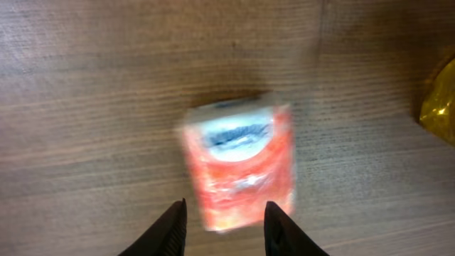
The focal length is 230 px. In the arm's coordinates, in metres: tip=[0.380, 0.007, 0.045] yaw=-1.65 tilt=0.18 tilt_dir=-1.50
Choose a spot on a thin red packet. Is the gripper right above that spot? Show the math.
Thin red packet: at (237, 130)
Going straight down, the gripper lands at: (214, 169)
Offset right in the picture ≈ 0.012 m
Offset up in the picture ≈ 0.022 m
Picture right, in the arm's axes = (cos(yaw), sin(yaw)) = (cos(-1.65), sin(-1.65)) = (-0.079, -0.997)
Picture up, in the arm's axes = (-sin(yaw), cos(yaw)) = (0.997, -0.079)
Move = offset right * picture right + offset up * picture up = 0.012 * (-0.079, -0.997) + 0.022 * (0.997, -0.079) = (0.021, -0.014) m
New position = tip + move = (0.380, 0.007) + (0.021, -0.014) = (0.401, -0.007) m
Length of the move = sqrt(0.021^2 + (-0.014)^2) = 0.025 m
Lined up (within 0.02 m)? 0.025 >= 0.02, so no
